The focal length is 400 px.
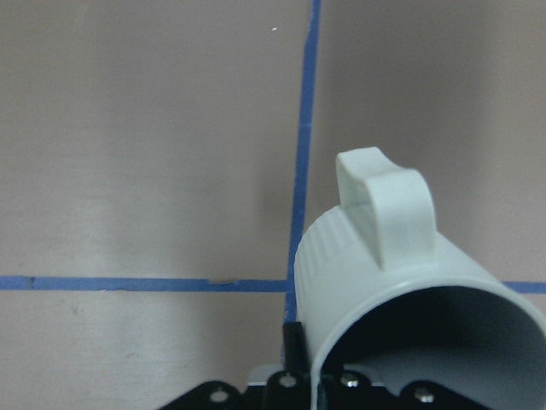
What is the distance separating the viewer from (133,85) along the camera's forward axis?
0.28 meters

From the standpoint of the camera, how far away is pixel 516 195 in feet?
1.05

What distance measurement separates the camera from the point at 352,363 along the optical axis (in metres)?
0.19

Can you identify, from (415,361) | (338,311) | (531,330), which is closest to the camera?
(338,311)

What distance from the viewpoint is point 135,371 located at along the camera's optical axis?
1.004 ft

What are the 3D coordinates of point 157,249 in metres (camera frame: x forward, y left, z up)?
(0.296, 0.088, -0.032)

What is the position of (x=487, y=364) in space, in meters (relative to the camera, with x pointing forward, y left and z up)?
(0.165, -0.089, -0.066)

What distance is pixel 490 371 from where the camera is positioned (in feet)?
0.54

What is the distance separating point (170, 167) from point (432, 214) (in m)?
0.20

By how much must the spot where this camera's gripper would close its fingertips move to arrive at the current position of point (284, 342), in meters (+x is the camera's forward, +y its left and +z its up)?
(-0.016, 0.009, 0.008)

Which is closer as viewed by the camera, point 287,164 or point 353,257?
point 353,257

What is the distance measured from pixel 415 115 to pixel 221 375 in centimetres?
25.2

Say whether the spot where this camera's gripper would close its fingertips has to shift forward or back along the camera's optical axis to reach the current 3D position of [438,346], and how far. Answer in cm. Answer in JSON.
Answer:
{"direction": "forward", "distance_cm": 2.4}

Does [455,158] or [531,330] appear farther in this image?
[455,158]

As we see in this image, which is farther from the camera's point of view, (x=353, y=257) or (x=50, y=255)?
(x=50, y=255)

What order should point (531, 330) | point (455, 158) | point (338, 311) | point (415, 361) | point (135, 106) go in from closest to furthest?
point (338, 311), point (531, 330), point (415, 361), point (135, 106), point (455, 158)

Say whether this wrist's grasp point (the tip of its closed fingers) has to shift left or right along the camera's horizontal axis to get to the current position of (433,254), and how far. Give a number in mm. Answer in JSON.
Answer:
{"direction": "right", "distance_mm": 42}

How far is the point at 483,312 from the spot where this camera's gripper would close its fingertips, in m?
0.08

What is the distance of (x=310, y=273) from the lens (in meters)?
0.17

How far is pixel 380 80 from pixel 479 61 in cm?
7.9

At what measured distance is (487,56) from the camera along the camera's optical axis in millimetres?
302

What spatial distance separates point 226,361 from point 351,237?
0.20m

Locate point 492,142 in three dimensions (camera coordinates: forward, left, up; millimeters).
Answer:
(311, -171, 51)

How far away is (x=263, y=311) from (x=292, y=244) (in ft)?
0.19

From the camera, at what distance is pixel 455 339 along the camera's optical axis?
0.591 feet

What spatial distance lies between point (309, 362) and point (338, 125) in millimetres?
205

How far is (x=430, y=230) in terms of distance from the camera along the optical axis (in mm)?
134
